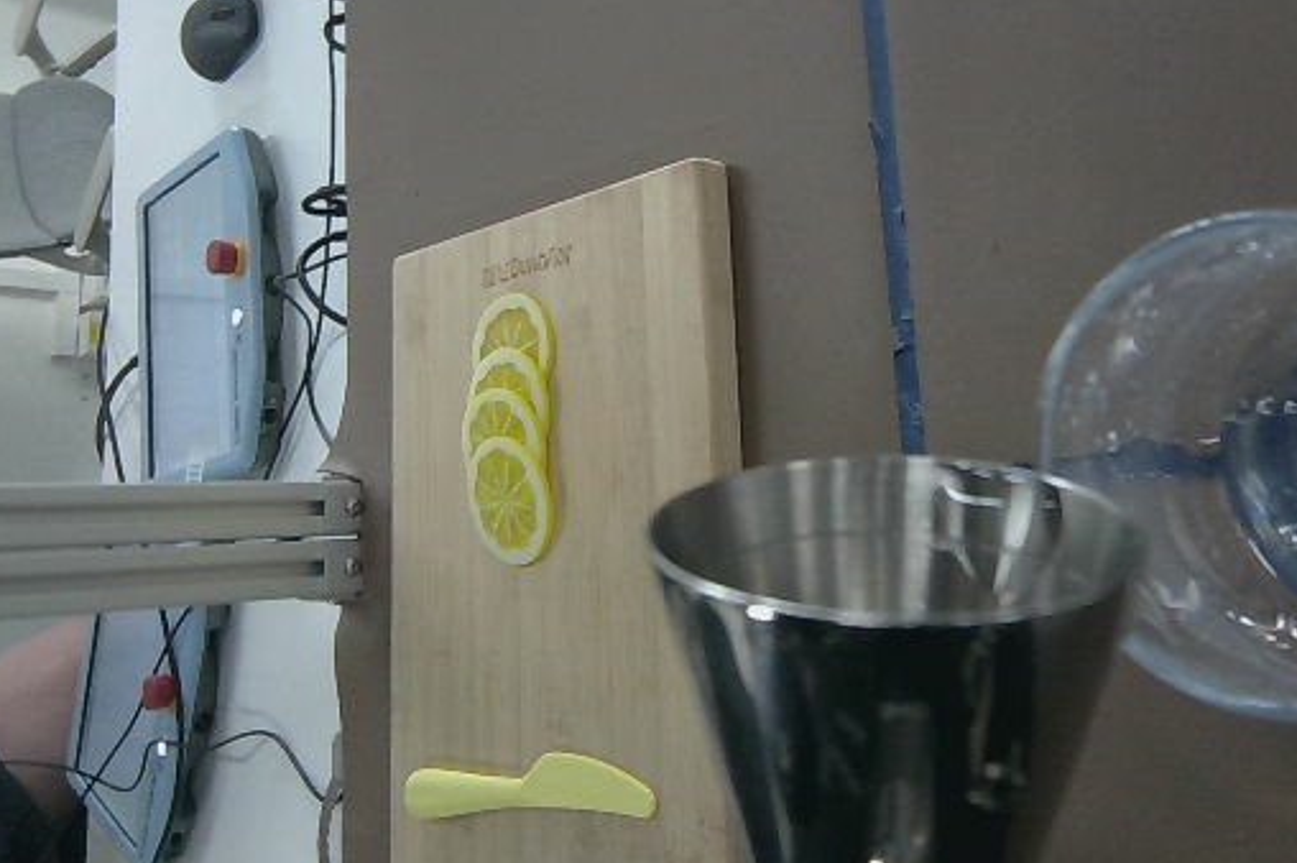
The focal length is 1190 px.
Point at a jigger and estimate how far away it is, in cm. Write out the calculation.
Position in the image: (851, 739)
Endpoints: (698, 684), (1101, 684)
Size in pixels = 1101 - 698 = 403 px
True size: about 5.7 cm
Depth = focal length * true size / size in pixels = 1190 * 5.7 / 403 = 16.8 cm
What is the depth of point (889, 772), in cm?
15.9
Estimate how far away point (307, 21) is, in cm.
100.3
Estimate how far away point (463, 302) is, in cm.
59.2
